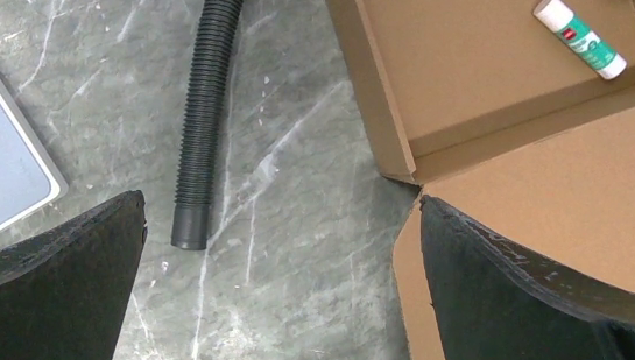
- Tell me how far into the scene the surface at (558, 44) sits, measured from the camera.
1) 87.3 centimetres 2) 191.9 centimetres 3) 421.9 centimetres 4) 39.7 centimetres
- 4) 39.7 centimetres
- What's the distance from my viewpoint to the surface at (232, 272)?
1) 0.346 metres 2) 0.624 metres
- 1) 0.346 metres
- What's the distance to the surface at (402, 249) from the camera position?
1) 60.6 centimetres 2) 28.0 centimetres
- 2) 28.0 centimetres
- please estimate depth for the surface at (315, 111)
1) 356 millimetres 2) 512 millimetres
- 1) 356 millimetres
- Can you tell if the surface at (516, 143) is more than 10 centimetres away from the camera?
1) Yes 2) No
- 1) Yes
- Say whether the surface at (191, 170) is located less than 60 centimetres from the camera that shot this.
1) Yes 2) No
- 1) Yes
